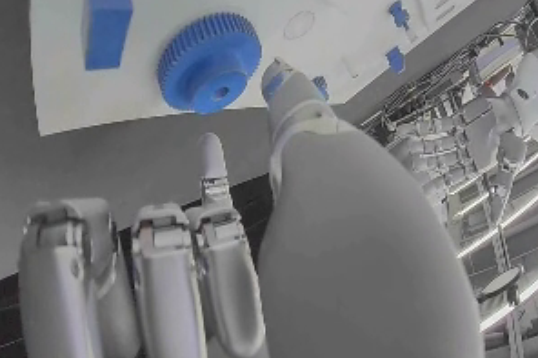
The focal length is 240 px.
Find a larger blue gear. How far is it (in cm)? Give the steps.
Position in the image: (208, 64)
Edge pixels: (169, 104), (250, 23)
Apparent span = sqrt((250 - 169)^2 + (104 - 23)^2) = 115 px
Real span ≈ 5.8 cm
Depth = focal length * real span / apparent span = 240 * 5.8 / 115 = 12.1 cm
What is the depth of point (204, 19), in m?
0.106
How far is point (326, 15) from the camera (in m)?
0.152
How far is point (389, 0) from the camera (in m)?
0.169
